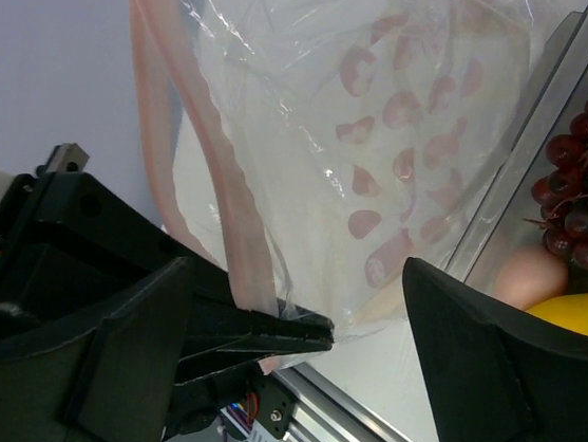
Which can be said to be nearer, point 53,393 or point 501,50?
point 53,393

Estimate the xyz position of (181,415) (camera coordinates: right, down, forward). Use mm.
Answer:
(-128, 220, 474)

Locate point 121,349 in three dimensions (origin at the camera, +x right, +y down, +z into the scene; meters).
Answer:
(-0.037, 0.028, 0.090)

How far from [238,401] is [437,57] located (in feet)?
1.634

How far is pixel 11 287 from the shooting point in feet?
0.389

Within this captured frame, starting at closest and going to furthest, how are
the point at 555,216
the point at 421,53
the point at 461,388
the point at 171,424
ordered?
the point at 461,388
the point at 555,216
the point at 421,53
the point at 171,424

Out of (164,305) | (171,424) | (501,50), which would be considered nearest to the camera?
(164,305)

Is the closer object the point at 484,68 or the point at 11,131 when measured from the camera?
the point at 484,68

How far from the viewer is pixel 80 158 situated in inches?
6.24

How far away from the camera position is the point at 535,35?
33.6 centimetres

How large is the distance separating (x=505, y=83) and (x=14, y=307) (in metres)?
0.383

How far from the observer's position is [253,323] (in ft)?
0.542

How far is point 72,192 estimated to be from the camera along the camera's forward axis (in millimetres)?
133

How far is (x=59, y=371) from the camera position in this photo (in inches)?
2.66

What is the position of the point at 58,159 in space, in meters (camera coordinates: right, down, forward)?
(-0.086, -0.023, 0.151)

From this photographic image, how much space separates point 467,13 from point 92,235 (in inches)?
14.84

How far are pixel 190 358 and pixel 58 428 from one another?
0.402 feet

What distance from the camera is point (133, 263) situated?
14.7cm

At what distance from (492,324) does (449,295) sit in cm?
1.9

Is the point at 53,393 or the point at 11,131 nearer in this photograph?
the point at 53,393

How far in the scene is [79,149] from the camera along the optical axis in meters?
0.158

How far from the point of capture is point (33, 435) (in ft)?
0.210

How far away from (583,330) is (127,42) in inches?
25.67
